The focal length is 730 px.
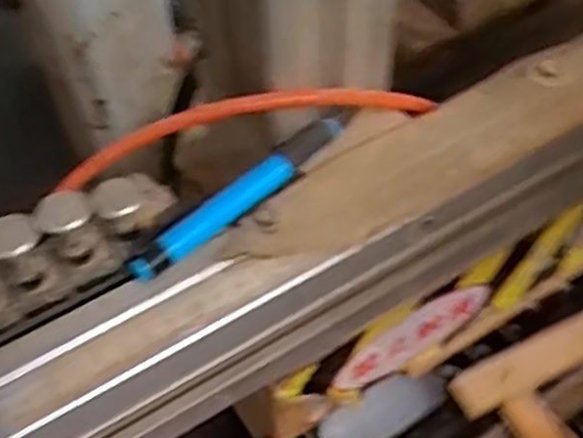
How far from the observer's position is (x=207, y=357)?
0.30 meters

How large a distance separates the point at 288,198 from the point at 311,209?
0.01 m

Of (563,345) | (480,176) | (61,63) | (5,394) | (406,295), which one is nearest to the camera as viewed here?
(5,394)

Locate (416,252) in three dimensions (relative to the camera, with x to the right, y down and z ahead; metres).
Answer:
(0.059, 0.016, 0.352)

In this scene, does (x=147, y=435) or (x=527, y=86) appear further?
(x=527, y=86)

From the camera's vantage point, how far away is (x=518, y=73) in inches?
13.95

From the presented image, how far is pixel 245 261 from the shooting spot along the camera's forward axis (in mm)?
293

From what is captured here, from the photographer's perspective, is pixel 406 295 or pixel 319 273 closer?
pixel 319 273

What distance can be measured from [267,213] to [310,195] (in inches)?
0.84

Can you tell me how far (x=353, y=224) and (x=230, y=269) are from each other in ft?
0.18

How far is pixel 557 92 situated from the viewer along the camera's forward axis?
1.146ft

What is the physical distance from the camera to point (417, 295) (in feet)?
1.26

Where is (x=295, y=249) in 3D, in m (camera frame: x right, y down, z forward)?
(0.002, 0.012, 0.298)

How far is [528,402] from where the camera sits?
491 mm

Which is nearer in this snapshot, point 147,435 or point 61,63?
point 147,435

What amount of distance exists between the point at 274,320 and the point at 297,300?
0.51 inches

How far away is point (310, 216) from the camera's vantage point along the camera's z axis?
0.30m

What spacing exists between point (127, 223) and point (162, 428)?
0.10 m

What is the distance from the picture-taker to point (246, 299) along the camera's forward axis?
0.958ft

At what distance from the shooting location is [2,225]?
0.873 feet

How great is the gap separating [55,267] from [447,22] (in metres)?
0.55

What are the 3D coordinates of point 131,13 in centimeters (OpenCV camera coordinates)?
(-19.0, -24.5, 86.5)

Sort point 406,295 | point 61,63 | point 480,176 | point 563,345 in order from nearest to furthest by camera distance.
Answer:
point 480,176, point 406,295, point 563,345, point 61,63
